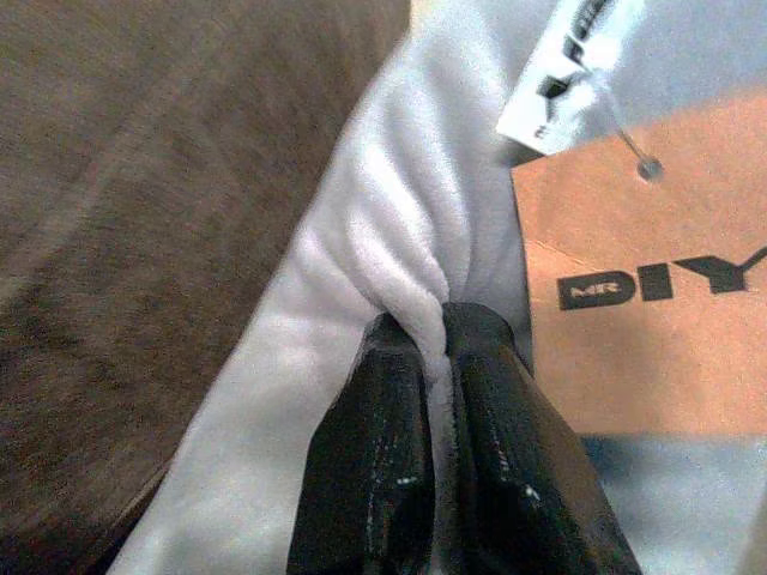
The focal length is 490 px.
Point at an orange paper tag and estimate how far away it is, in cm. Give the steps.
Pixel: (647, 274)
Edges: (639, 128), (639, 431)
Span in the image = 431 - 128 = 303 px
Real span: about 5.2 cm
Distance = focal length * real span / span in the image = 490 * 5.2 / 303 = 8.4 cm
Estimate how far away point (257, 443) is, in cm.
10.9
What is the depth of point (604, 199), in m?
0.087
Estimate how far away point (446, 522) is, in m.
0.073
